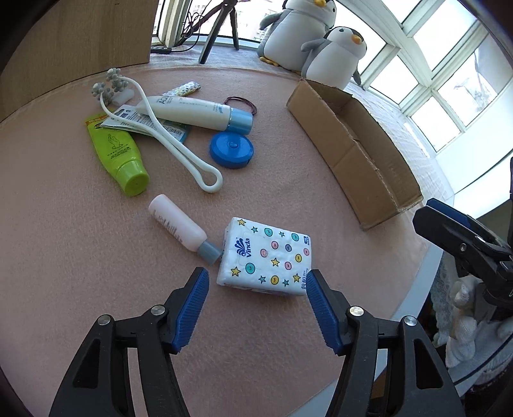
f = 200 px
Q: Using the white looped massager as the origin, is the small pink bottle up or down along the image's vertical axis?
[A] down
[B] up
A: A
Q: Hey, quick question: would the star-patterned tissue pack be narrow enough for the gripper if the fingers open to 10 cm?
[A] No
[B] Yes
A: B
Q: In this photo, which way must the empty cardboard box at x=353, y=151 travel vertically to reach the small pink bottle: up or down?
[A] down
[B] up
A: A
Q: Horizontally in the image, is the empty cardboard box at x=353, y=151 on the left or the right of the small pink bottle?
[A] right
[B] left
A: A
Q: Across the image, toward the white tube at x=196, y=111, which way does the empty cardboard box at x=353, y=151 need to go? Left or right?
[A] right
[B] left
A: B
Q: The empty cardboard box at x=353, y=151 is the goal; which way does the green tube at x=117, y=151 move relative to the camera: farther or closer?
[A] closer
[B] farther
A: B
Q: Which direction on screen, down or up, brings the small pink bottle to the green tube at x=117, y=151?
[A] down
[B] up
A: B
